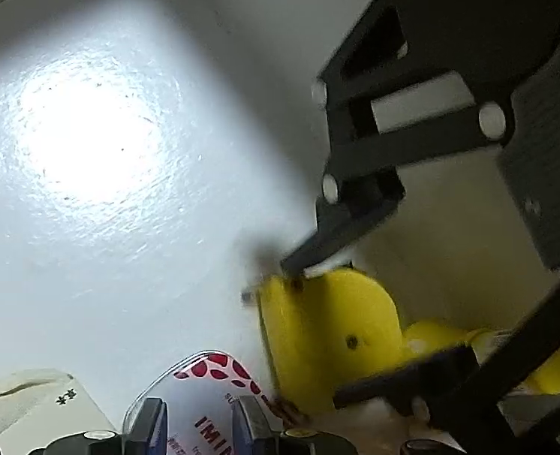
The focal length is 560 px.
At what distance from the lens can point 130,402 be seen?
0.19 m

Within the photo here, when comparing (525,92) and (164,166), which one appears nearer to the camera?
(525,92)

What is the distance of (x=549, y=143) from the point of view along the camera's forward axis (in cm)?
10.1

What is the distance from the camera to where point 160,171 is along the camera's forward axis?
21.7cm

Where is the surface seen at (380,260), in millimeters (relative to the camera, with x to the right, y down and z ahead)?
(42, 13, 236)

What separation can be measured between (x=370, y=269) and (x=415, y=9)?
0.13 metres

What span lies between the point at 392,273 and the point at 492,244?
0.176ft

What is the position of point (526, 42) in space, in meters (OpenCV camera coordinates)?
(0.049, -0.037, 0.101)

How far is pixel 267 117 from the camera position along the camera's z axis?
24.0cm

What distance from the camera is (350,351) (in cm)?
19.7

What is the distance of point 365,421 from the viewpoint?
18.4 centimetres

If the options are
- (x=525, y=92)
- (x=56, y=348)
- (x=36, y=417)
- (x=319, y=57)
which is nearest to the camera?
(x=525, y=92)

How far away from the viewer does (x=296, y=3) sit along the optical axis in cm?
20.4

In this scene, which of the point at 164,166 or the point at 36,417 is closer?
the point at 36,417

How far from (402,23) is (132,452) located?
0.11 m

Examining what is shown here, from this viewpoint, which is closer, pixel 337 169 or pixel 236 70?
pixel 337 169

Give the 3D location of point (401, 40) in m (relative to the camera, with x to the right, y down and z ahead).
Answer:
(0.032, -0.047, 0.138)

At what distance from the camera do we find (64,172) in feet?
0.66

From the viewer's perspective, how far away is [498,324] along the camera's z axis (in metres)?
0.20

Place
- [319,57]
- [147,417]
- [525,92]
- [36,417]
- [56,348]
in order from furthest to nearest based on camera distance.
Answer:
[319,57] → [56,348] → [36,417] → [147,417] → [525,92]

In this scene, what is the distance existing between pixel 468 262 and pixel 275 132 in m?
0.10

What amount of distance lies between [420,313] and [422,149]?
0.379 ft

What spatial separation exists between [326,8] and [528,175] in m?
0.12
